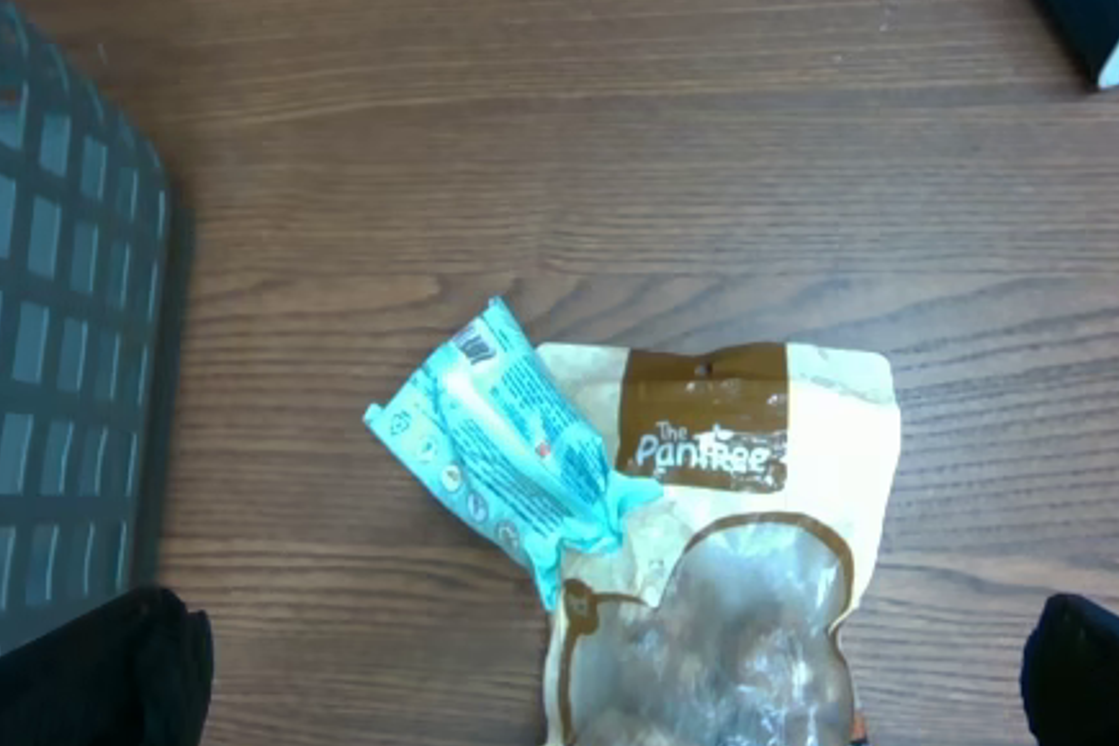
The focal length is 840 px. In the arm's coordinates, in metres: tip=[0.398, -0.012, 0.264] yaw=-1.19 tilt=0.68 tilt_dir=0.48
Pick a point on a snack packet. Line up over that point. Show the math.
Snack packet: at (703, 716)
Going straight down, the gripper lands at: (637, 562)
Error right in the picture: about 0.024 m
Error up in the picture: about -0.055 m
Picture right, in the arm's axes = (cos(yaw), sin(yaw)) = (cos(-1.19), sin(-1.19)) = (0.372, -0.928)
Picture up, in the arm's axes = (-sin(yaw), cos(yaw)) = (0.928, 0.372)
Move = error right * picture right + error up * picture up = 0.024 * (0.372, -0.928) + (-0.055) * (0.928, 0.372) = (-0.042, -0.043) m
Target = tip + move = (0.398, -0.012) + (-0.042, -0.043) = (0.356, -0.055) m
Distance to move = sqrt((-0.042)^2 + (-0.043)^2) = 0.060 m
Lined up before moving (within 0.02 m)? 0.060 >= 0.02, so no
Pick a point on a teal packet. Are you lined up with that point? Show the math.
Teal packet: at (479, 428)
Going straight down, the gripper lands at: (637, 562)
Error right in the picture: about -0.063 m
Error up in the picture: about 0.051 m
Picture right, in the arm's axes = (cos(yaw), sin(yaw)) = (cos(-1.19), sin(-1.19)) = (0.372, -0.928)
Picture up, in the arm's axes = (-sin(yaw), cos(yaw)) = (0.928, 0.372)
Move = error right * picture right + error up * picture up = -0.063 * (0.372, -0.928) + 0.051 * (0.928, 0.372) = (0.024, 0.077) m
Target = tip + move = (0.398, -0.012) + (0.024, 0.077) = (0.422, 0.065) m
Distance to move = sqrt(0.024^2 + 0.077^2) = 0.081 m
Lined up (within 0.02 m)? 0.081 >= 0.02, so no
